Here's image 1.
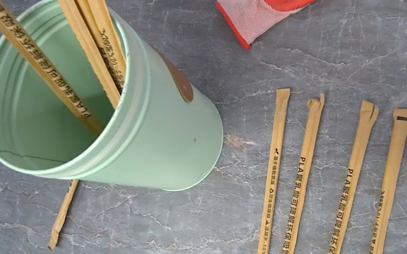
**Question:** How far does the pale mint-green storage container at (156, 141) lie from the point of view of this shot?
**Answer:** Around 8.6 in.

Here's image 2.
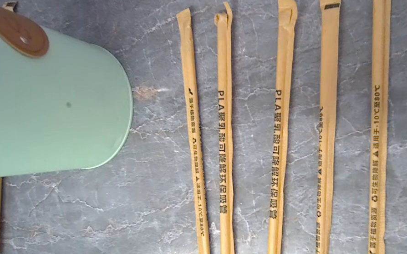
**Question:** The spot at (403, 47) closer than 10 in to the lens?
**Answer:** Yes.

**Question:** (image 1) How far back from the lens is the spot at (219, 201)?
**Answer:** Around 12.1 in.

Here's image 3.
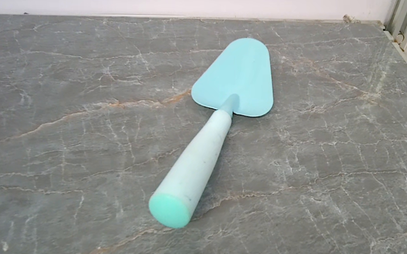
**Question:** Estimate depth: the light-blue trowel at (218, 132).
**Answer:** Around 9.3 in.

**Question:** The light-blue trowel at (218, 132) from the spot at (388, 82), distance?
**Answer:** Around 7.8 in.

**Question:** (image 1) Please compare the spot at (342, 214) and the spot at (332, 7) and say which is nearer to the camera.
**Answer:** The spot at (342, 214).

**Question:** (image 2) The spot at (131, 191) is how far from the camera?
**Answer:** Around 11.1 in.

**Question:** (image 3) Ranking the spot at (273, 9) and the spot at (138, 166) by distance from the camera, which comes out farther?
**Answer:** The spot at (273, 9).

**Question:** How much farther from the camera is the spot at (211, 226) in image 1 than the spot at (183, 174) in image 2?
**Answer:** 1.7 in.

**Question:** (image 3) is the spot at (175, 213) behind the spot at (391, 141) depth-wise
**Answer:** No.

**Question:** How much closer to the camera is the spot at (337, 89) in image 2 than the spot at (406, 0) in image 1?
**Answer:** 2.8 in.

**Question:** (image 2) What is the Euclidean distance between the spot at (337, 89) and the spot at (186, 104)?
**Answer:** Around 4.7 in.

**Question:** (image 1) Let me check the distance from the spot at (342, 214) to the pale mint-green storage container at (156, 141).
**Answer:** Around 6.8 in.

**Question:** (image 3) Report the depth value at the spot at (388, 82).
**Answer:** Around 11.8 in.

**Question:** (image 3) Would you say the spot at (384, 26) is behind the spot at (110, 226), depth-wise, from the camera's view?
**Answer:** Yes.

